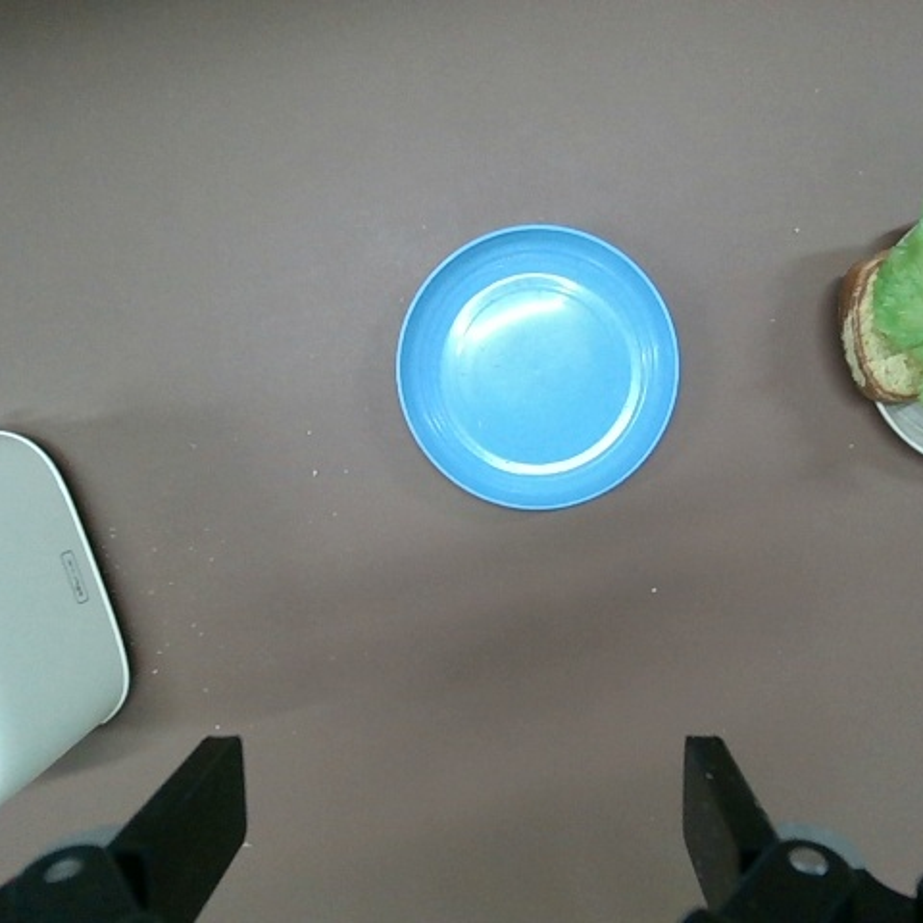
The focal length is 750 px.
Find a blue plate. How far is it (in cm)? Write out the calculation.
Pixel: (539, 347)
Opposite edges: (437, 267), (636, 466)
Size in pixels = √((636 − 437)² + (466 − 267)²) = 281 px
True size ≈ 19.7 cm
Depth = focal length × true size / size in pixels = 750 × 19.7 / 281 = 52.6 cm
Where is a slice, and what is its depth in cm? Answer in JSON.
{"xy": [885, 375], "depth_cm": 50.5}
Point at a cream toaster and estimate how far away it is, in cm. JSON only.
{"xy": [10, 664], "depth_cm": 43.1}
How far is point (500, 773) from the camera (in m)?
0.58
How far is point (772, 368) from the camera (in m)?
0.55
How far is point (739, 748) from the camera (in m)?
0.59
